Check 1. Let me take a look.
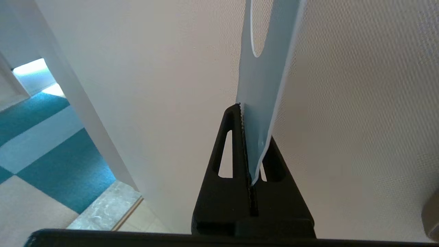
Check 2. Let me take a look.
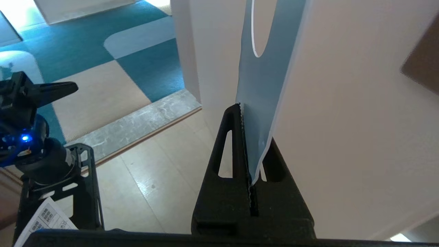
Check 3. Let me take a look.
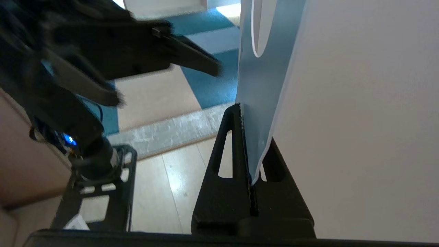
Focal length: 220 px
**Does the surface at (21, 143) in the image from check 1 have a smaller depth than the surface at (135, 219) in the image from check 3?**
no

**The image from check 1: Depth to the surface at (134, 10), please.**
roughly 24.8 centimetres

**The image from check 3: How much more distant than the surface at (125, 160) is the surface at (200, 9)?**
roughly 214.1 centimetres

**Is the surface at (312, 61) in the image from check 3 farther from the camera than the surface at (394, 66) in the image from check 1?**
yes

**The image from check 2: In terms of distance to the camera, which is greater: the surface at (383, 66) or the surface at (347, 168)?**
the surface at (347, 168)

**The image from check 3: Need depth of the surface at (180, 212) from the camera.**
roughly 99.2 centimetres

